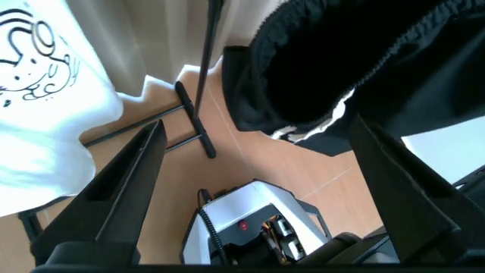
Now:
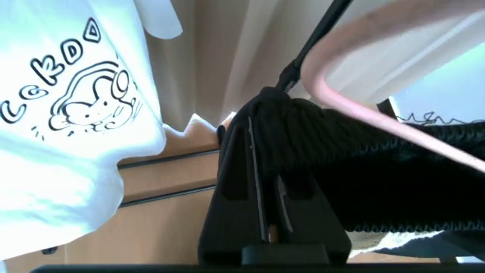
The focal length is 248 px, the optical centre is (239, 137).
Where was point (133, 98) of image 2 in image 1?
[66, 55]
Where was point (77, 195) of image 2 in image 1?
[38, 163]
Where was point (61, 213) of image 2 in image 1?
[24, 178]
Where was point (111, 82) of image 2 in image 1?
[31, 35]
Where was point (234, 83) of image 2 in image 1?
[176, 29]
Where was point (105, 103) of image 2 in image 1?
[33, 61]
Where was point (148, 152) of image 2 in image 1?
[106, 118]
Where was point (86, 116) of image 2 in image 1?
[16, 78]
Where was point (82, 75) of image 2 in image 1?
out of view
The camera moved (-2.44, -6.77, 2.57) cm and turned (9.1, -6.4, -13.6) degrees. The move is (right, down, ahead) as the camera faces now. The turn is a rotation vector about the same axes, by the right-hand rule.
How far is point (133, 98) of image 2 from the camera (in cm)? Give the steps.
Same point in image 1: (66, 55)
Lens distortion: small
Without the rotation = (66, 55) rotated by (-9.1, 6.4, 13.6) degrees = (128, 69)
Parallax in y = 69 - 98 = -29 px
Pixels from centre = 69 - 137 = -68 px
Depth = (focal length * move down - pixels from centre * move ahead) / parallax = (248 * (-6.77) - (-68) * 2.57) / (-29) = (-1678.96 - (-174.76)) / (-29) = -1504.2 / (-29) = 51.9 cm
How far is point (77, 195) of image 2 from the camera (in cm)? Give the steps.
Same point in image 1: (38, 163)
Lens distortion: small
Without the rotation = (38, 163) rotated by (-9.1, 6.4, 13.6) degrees = (73, 157)
Parallax in y = 157 - 195 = -38 px
Pixels from centre = 157 - 137 = 20 px
Depth = (focal length * move down - pixels from centre * move ahead) / parallax = (248 * (-6.77) - 20 * 2.57) / (-38) = (-1678.96 - 51.4) / (-38) = -1730.36 / (-38) = 45.5 cm
